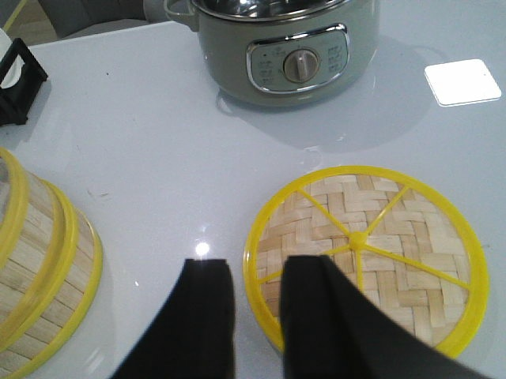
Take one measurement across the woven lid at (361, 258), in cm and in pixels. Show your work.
Actual size: about 21.6 cm
Endpoints: (245, 253), (485, 264)
Size in pixels = sqrt((485 - 245)^2 + (264 - 253)^2) = 240 px
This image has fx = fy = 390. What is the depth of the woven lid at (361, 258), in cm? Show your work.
Depth = focal length * actual size / size in pixels = 390 * 21.6 / 240 = 35.1 cm
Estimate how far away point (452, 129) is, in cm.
46.8
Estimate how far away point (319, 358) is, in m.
0.080
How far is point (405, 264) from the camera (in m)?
0.340
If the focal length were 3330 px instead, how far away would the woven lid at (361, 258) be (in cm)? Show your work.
Depth = focal length * actual size / size in pixels = 3330 * 21.6 / 240 = 299.7 cm
